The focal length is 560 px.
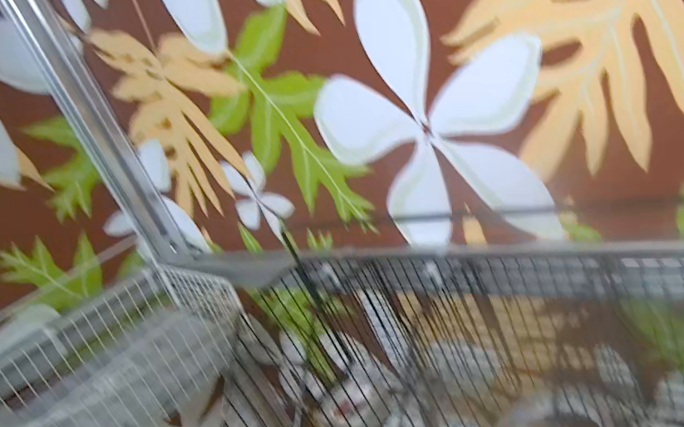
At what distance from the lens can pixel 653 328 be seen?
37.0 cm

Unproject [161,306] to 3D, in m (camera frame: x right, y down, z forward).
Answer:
(-0.215, 0.113, 0.778)

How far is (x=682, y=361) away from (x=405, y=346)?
287mm

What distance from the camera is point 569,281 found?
36.9 centimetres

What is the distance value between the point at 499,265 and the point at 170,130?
1.393ft

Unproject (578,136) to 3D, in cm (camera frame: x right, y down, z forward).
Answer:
(15.5, -4.8, 34.5)

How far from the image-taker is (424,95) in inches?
16.44

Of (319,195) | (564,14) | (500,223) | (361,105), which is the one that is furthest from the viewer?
(319,195)

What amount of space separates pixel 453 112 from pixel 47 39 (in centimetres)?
52.4

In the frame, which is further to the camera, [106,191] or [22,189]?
[106,191]

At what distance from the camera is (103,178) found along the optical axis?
779 millimetres

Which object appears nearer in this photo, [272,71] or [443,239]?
[443,239]

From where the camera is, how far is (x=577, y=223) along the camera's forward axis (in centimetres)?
37.5

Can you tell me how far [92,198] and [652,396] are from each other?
2.196 ft

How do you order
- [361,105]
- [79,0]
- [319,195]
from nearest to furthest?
[361,105], [319,195], [79,0]

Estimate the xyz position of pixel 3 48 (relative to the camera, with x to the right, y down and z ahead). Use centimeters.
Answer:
(-35.0, -16.3, 72.7)

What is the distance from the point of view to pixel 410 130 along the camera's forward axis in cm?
44.4

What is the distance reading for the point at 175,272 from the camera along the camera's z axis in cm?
75.8

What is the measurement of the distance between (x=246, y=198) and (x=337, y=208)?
0.14 meters

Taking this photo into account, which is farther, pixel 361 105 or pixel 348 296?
pixel 348 296

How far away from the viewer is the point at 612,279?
0.34 metres

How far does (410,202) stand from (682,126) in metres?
0.23

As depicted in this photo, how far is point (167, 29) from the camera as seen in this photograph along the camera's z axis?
1.950 feet
